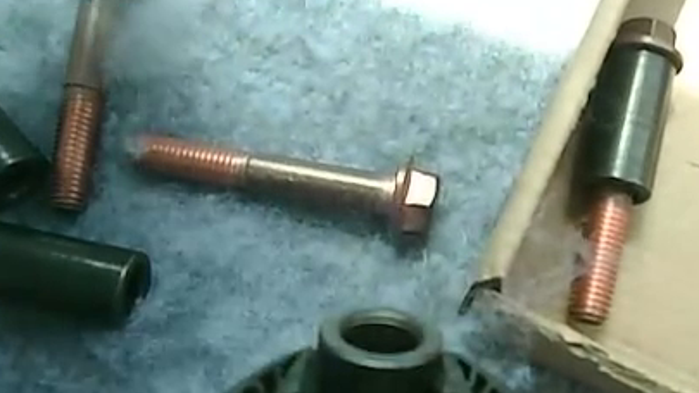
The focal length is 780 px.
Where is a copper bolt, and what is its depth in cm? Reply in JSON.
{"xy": [401, 197], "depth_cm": 17.8}
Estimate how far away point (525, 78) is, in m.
0.203
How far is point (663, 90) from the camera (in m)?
0.186
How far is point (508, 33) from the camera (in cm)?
20.6
